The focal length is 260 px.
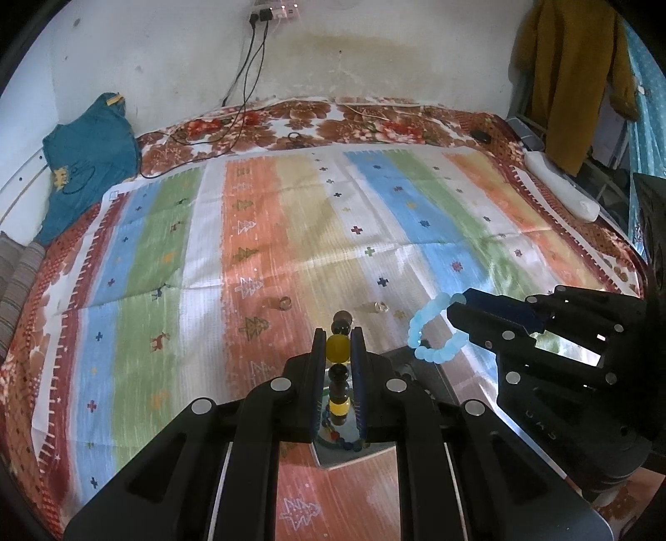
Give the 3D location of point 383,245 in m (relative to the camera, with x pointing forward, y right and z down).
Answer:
(0.400, 0.073, -0.046)

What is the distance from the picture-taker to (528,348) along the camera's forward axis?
91 mm

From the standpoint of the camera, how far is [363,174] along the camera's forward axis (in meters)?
0.567

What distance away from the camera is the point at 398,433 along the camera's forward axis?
63 mm

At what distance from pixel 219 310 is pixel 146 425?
18.6cm

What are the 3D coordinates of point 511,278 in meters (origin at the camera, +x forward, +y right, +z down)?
(0.392, 0.319, 0.007)

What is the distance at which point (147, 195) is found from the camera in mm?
484

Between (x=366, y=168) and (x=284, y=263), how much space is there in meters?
0.359

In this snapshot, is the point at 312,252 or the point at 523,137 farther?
the point at 523,137

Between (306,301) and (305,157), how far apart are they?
42.9cm

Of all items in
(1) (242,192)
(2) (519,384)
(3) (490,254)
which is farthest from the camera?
(1) (242,192)

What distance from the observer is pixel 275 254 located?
1.273 feet

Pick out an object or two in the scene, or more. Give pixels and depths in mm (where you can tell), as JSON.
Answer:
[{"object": "teal garment", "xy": [90, 154]}, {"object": "brownish ring", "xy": [284, 304]}, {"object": "floral bedspread", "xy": [333, 121], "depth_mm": 744}, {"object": "striped cloth", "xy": [291, 217], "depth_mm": 448}]

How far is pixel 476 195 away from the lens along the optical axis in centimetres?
57.3

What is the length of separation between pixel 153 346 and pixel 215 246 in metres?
0.194

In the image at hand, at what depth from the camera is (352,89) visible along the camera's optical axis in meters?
0.793

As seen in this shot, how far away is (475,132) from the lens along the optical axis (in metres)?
0.824

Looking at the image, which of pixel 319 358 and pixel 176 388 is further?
pixel 176 388
